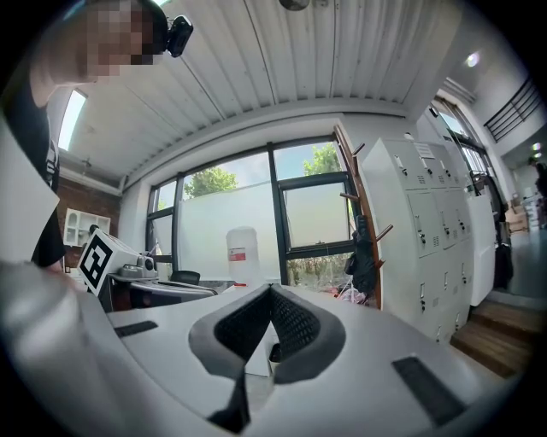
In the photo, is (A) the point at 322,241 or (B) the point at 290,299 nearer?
(B) the point at 290,299

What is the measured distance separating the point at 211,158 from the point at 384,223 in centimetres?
228.5

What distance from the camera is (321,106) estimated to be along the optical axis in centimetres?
120.0

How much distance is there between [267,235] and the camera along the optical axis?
1.48 m

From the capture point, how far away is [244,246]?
3.198 feet

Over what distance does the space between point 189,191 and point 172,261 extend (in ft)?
3.72

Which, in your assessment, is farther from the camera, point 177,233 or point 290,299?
point 177,233

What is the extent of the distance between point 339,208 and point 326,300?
1.63 metres

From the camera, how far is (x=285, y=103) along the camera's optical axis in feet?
4.24

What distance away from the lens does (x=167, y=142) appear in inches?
60.16

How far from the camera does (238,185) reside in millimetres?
1670

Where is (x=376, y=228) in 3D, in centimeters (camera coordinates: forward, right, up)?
(98.6, 94.3, -6.6)

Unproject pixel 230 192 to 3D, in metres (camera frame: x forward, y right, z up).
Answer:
(1.671, -0.570, 0.386)

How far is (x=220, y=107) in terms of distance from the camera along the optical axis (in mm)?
1258

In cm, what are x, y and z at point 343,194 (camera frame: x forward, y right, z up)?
(50.2, 29.9, 11.4)

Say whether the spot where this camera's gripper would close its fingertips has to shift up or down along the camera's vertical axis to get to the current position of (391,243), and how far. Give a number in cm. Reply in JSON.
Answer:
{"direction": "down", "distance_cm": 12.5}

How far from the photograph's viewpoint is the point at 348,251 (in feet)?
4.18

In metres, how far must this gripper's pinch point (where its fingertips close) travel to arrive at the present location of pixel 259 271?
0.96

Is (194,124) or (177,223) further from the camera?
(177,223)

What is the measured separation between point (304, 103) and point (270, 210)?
1.42 metres

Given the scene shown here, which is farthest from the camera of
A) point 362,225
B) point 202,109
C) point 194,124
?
point 194,124

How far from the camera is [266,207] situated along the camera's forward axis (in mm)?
1531

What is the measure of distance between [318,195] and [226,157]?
144.8 cm

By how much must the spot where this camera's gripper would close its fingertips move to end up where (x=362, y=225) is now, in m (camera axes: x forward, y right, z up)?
(0.321, 0.346, 0.035)

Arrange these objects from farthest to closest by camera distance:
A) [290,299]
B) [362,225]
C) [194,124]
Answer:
[194,124] > [362,225] > [290,299]

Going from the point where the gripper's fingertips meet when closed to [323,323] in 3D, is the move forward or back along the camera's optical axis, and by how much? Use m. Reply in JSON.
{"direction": "back", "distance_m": 0.056}

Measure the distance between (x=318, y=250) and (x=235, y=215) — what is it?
3.525ft
